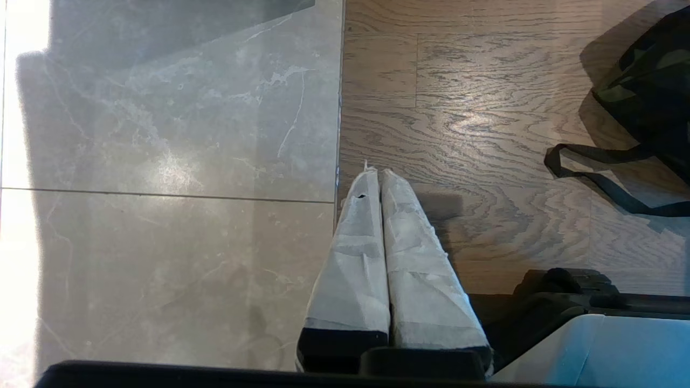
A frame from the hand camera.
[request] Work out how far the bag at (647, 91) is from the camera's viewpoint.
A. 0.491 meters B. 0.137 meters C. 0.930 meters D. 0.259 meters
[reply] A
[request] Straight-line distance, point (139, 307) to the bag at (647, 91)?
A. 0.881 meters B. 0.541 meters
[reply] A
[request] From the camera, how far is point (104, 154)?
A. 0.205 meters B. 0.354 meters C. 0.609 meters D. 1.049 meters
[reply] C
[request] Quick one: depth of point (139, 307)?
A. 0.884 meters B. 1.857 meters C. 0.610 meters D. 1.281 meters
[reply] C
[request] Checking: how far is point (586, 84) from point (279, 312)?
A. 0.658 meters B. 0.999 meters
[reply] A
